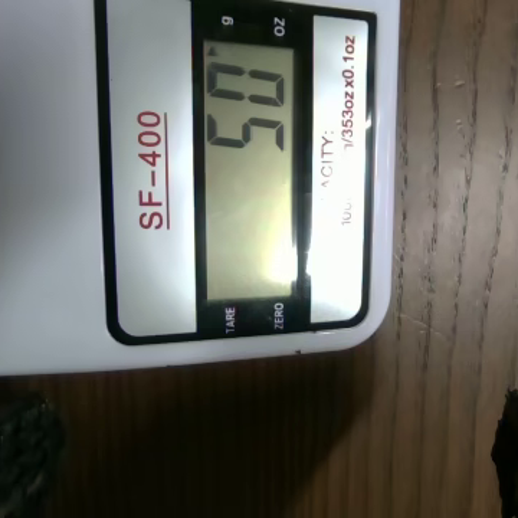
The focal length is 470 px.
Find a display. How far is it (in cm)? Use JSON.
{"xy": [246, 69], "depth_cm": 9.3}
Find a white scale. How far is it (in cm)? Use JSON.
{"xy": [147, 229], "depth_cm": 9.1}
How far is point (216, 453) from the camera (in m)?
0.122
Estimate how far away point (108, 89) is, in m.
0.086
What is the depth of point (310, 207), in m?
0.101
